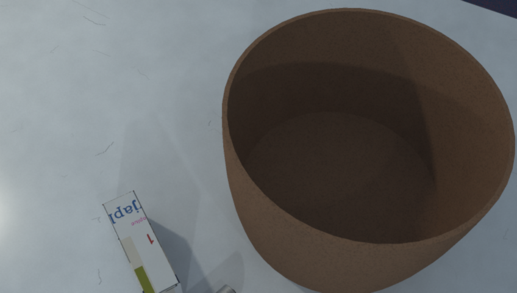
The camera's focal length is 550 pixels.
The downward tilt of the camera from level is 58 degrees.
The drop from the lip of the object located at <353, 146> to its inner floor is 9.3 cm.
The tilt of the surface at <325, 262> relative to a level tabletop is 88 degrees.
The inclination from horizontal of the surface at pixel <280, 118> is 79 degrees.
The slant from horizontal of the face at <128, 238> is 0 degrees.
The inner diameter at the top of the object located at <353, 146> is 15.1 cm.
